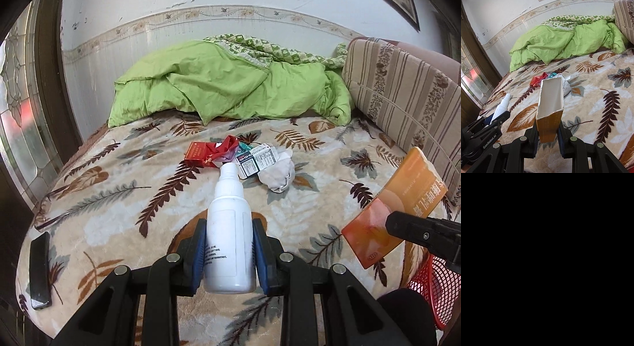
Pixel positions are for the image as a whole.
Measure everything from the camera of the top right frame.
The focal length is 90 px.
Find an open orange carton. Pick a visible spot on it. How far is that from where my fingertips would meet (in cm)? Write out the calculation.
Where the fingertips would meet: pixel (547, 122), depth ≈ 12.9 cm
Open orange carton: pixel (551, 111), depth ≈ 7.9 cm
Ahead = object depth - fingertip depth = 7.9 - 12.9 = -5.0 cm
Right of the fingertips ≈ 0.2 cm
Down from the fingertips ≈ -2.5 cm
Total distance = √(ahead² + right² + down²) = √((-5.0)² + 0.2² + (-2.5)²) = 5.6 cm
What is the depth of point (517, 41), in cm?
75.4
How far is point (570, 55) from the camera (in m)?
0.60
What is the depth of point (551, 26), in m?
0.58
